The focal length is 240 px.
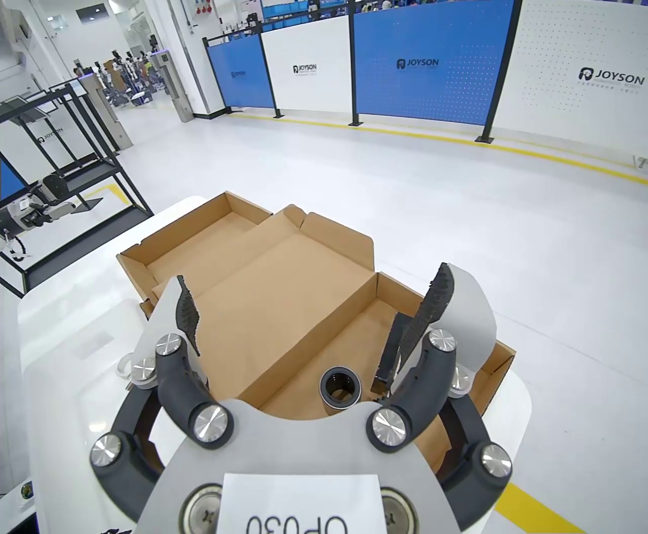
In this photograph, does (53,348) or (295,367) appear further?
(53,348)

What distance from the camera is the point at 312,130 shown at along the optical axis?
290.8 cm

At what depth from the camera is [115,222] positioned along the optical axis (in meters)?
1.692

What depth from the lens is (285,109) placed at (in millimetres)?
3284

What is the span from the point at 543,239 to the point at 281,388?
5.488ft

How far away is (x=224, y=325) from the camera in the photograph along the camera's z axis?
386mm

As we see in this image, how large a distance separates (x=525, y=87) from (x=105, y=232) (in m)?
3.157

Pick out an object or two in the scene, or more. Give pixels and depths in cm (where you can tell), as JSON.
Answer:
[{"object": "hollow cylinder", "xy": [338, 387], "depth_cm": 32.3}, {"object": "box", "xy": [262, 298], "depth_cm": 41.0}, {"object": "black block", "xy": [394, 343]}]

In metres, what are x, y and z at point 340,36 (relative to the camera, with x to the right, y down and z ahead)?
(0.282, -2.214, 2.171)

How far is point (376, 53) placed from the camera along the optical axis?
2.084 metres

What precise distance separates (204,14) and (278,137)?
233.0 cm

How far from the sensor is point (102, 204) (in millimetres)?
2665

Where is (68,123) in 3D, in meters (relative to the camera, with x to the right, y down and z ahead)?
(-3.090, -1.869, 2.903)

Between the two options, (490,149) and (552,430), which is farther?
(490,149)

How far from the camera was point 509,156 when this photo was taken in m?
1.858

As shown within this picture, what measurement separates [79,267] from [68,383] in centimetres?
39.4

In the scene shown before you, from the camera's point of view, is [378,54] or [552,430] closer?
[552,430]

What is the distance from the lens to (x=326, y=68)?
2.466 meters
